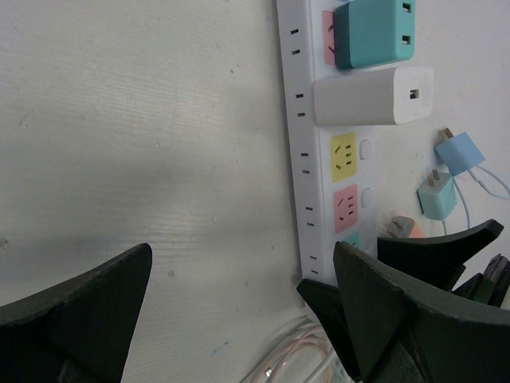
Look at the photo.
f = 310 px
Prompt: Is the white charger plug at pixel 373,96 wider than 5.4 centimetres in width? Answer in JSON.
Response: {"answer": false}

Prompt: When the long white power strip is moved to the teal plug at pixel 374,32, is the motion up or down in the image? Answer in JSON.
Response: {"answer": "up"}

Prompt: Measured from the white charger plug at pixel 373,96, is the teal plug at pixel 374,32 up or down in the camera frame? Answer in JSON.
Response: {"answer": "up"}

